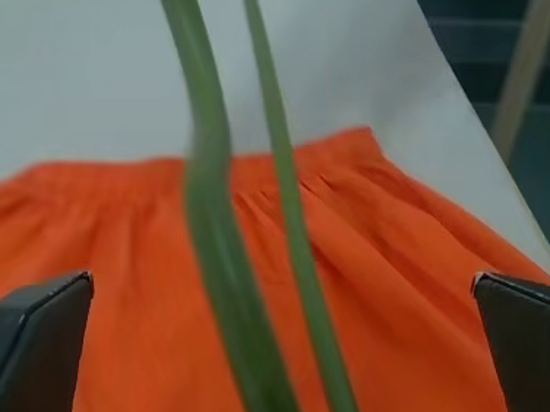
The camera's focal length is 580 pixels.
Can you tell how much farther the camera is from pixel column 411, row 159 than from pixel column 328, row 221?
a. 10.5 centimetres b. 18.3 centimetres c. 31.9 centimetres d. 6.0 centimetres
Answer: d. 6.0 centimetres
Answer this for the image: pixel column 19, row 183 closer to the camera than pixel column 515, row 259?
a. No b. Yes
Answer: a. No
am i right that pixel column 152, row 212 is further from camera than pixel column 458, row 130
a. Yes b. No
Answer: b. No
